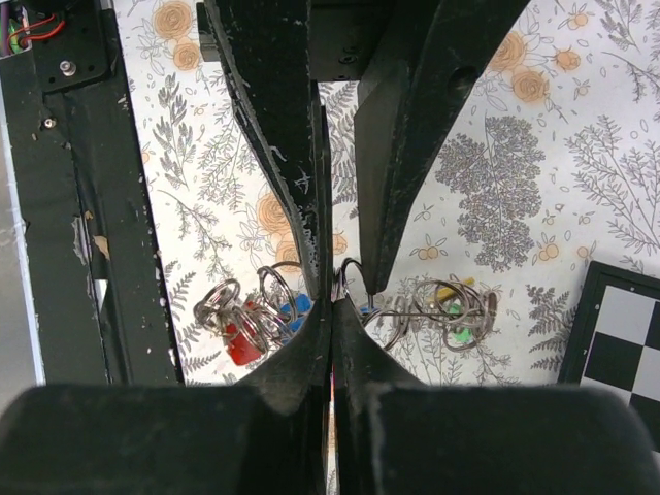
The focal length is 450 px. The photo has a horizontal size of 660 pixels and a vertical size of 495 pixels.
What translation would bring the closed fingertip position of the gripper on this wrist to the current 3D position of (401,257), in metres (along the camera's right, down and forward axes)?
(0.059, -0.012, 0.224)

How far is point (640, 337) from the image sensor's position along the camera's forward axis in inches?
12.81

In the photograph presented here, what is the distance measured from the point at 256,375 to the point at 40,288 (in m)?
0.405

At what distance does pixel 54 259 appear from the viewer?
40.5 cm

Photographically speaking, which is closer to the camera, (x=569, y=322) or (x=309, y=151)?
(x=309, y=151)

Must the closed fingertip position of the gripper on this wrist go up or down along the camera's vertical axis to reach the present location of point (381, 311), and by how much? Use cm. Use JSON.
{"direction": "down", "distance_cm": 3.3}

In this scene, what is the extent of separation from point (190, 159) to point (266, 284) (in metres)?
0.134

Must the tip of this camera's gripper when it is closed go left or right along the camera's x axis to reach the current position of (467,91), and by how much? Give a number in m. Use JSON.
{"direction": "right", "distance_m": 0.033}

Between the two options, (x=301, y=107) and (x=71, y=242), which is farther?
(x=71, y=242)

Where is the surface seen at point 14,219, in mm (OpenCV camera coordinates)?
(-294, -26, 416)

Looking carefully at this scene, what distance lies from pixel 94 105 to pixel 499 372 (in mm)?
434

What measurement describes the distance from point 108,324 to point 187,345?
7.5cm

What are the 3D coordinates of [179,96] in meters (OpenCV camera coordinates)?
(-0.139, -0.140, 0.414)

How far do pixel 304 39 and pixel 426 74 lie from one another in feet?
0.099

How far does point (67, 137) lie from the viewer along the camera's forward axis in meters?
0.419

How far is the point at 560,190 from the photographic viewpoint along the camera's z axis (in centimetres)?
36.5

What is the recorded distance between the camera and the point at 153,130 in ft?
1.356

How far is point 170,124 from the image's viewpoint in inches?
16.21

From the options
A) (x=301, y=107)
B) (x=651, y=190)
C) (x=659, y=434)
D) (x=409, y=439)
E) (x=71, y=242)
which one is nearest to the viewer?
(x=409, y=439)

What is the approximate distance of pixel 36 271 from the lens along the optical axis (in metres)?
0.406

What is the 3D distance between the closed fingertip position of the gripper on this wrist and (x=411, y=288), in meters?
0.230

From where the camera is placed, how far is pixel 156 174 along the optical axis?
40.7 cm

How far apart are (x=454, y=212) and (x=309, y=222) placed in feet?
0.876

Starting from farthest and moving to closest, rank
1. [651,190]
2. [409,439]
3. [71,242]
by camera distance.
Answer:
1. [71,242]
2. [651,190]
3. [409,439]

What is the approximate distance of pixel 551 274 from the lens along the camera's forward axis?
1.173 feet

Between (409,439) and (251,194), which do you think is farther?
(251,194)

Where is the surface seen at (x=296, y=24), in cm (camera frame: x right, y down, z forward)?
(-0.7, -4.6, 9.1)
